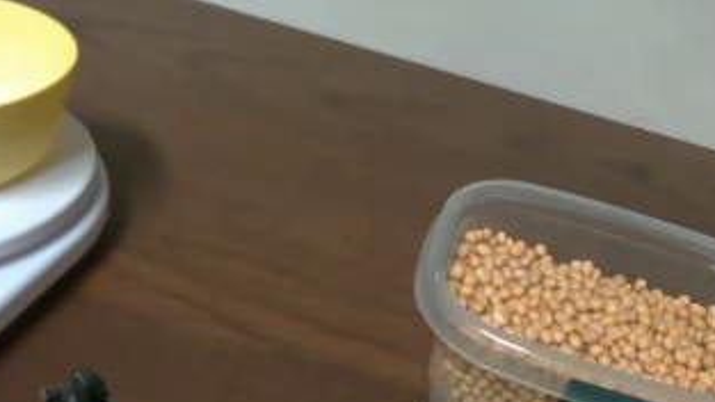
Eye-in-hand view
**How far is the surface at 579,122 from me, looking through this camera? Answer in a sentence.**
The camera's distance to the surface at 579,122 comes out to 56.5 cm.

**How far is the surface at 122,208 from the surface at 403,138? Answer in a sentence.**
distance from the surface at 122,208 to the surface at 403,138 is roughly 18.5 cm

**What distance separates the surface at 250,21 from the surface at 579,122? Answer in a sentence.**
The vector from the surface at 250,21 to the surface at 579,122 has a length of 27.8 cm.

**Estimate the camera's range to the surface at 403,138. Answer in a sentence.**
In this image, the depth of the surface at 403,138 is roughly 49.8 cm.

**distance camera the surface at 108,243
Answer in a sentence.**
The image puts the surface at 108,243 at a depth of 37.4 cm.

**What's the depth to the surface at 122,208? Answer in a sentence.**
Measured from the camera, the surface at 122,208 is 39.7 cm away.

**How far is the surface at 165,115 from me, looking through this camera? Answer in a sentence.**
The surface at 165,115 is at a depth of 48.0 cm.

